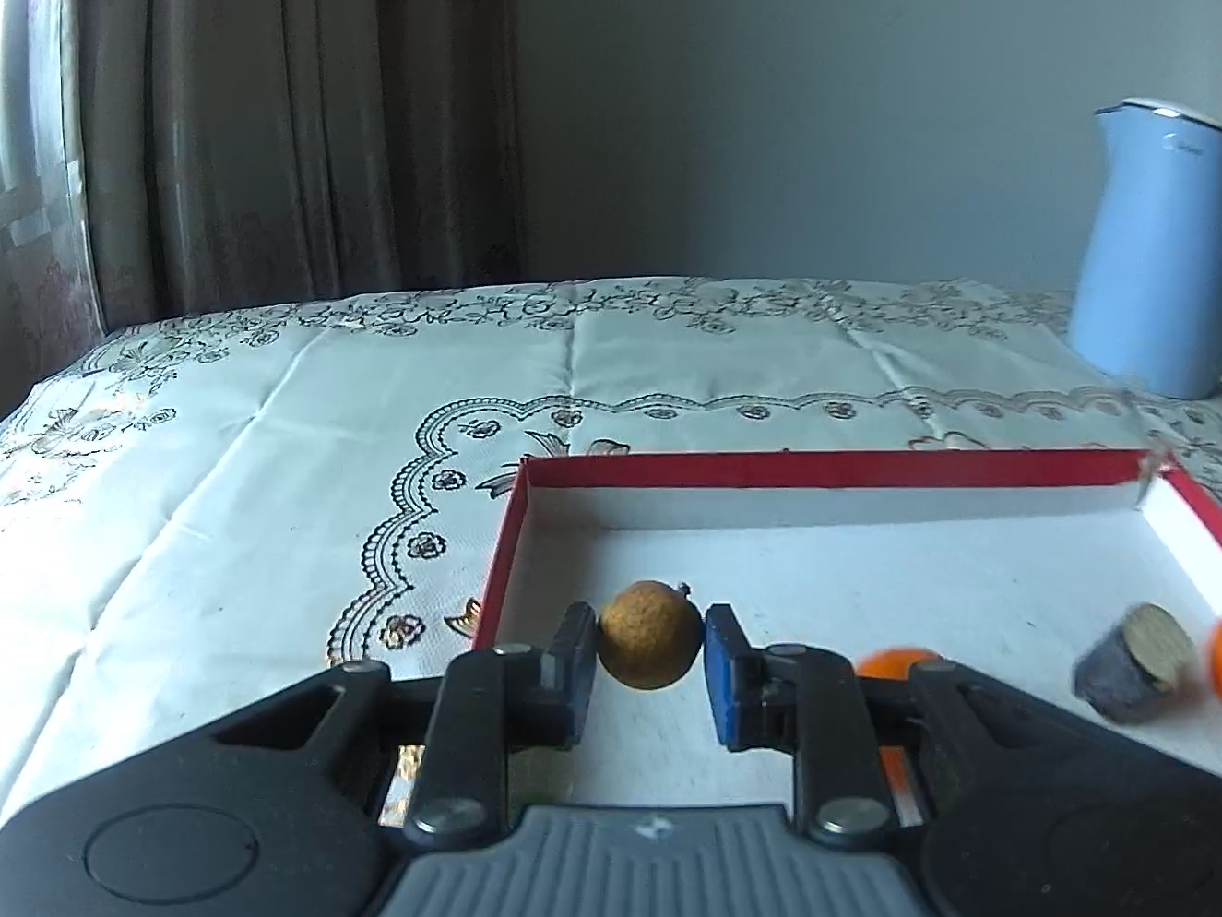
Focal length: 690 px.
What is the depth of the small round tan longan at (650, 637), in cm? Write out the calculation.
Real span ≈ 2.4 cm
Edges: (650, 580), (650, 689)
Span in pixels = 689 - 580 = 109 px
Depth = focal length * real span / span in pixels = 690 * 2.4 / 109 = 15.2 cm
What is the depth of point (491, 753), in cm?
7.3
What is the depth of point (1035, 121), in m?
0.905
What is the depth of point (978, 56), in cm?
89.2
